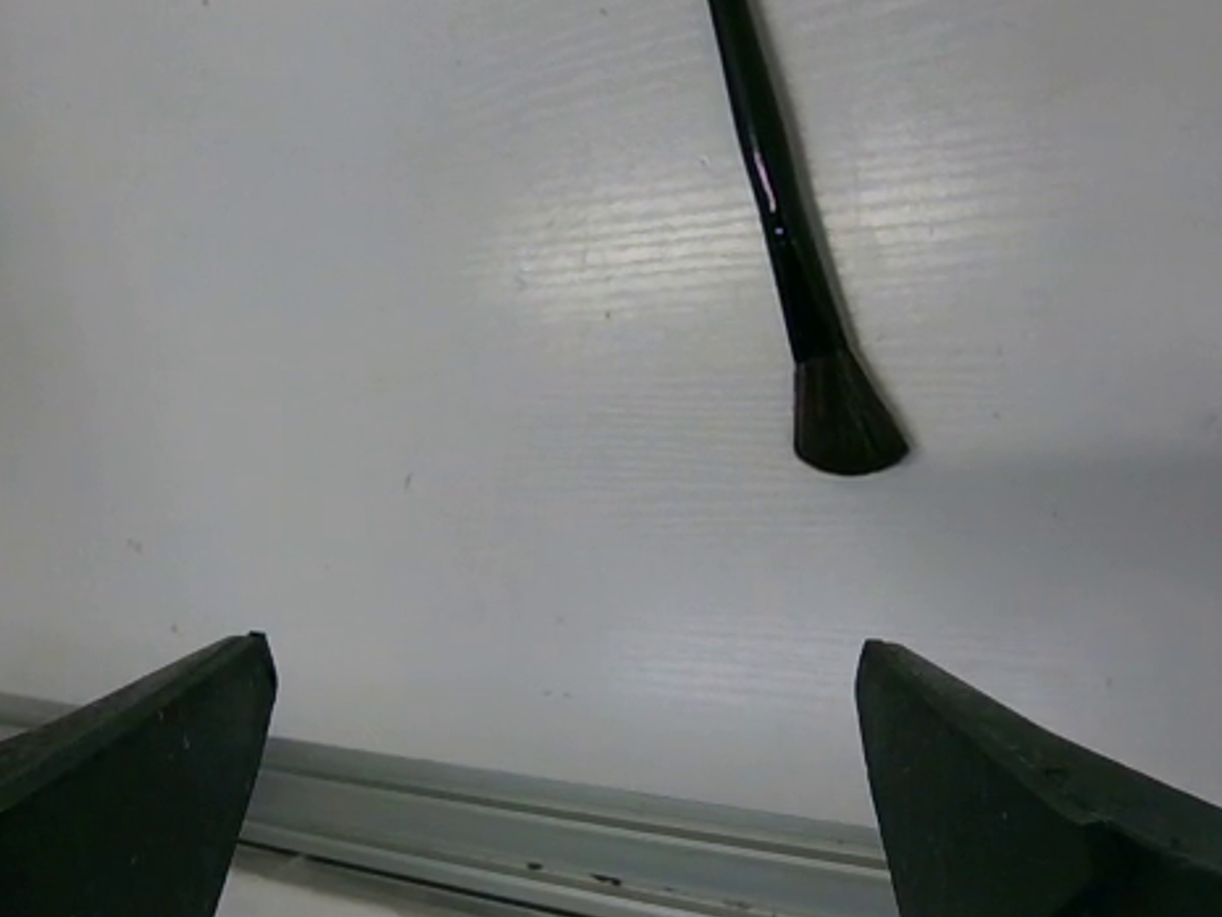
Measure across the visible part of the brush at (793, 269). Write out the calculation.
True size: about 12.4 cm
Opposite edges: (710, 18), (861, 474)
Size in the image = sqrt((861 - 710)^2 + (474 - 18)^2) = 480 px
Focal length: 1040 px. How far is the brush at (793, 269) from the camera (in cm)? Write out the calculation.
Depth = focal length * true size / size in the image = 1040 * 12.4 / 480 = 26.9 cm
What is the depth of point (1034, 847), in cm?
8.9
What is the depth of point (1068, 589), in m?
0.26
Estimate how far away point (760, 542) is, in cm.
29.9
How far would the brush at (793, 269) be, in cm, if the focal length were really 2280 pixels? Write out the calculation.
Depth = focal length * true size / size in the image = 2280 * 12.4 / 480 = 58.9 cm
